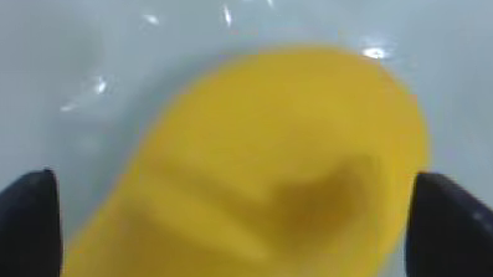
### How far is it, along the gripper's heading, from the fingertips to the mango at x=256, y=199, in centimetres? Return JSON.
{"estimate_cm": 1.4}

